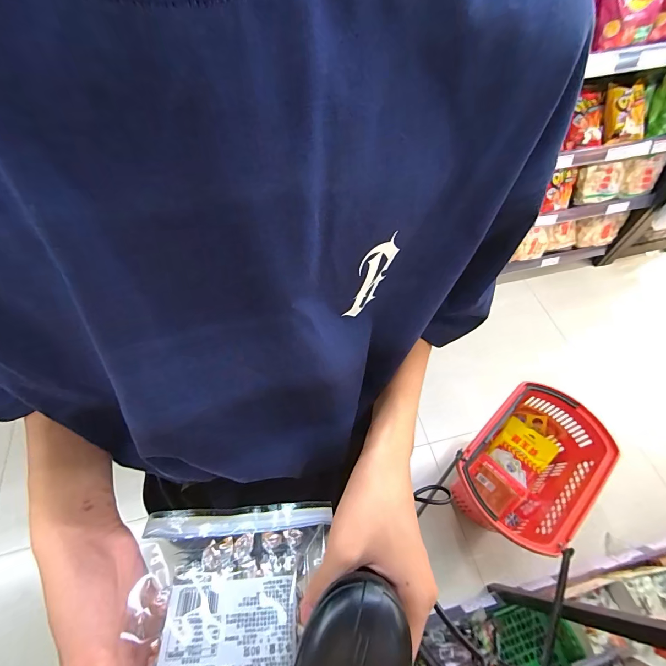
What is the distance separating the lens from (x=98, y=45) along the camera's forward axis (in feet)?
0.355

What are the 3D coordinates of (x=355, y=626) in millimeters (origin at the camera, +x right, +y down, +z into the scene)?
(13, 164, 194)

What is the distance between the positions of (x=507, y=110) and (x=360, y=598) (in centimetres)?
27.7

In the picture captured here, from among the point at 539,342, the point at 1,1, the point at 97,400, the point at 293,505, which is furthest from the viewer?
the point at 539,342

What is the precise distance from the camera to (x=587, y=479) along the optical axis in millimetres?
985

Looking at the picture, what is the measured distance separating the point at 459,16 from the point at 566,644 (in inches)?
54.89

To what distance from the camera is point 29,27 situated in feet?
0.336

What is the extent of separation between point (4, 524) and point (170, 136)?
5.899 feet

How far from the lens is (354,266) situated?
0.202 m

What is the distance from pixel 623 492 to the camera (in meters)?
1.358

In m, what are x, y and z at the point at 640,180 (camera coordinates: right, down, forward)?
(1.295, -0.641, 1.457)

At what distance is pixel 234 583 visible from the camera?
0.849 feet

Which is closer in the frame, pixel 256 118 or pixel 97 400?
pixel 256 118

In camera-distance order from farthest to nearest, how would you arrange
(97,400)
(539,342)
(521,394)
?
(539,342), (521,394), (97,400)

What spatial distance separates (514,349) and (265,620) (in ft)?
5.142

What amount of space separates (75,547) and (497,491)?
1.261 m

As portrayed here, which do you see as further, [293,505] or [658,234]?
[658,234]

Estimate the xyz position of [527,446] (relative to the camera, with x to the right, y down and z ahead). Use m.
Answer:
(0.679, 0.397, 1.207)

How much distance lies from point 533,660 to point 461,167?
4.369 ft

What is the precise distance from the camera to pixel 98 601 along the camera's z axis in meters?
0.212

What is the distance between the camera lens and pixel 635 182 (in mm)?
1467

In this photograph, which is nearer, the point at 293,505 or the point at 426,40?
the point at 426,40

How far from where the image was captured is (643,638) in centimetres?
61.1
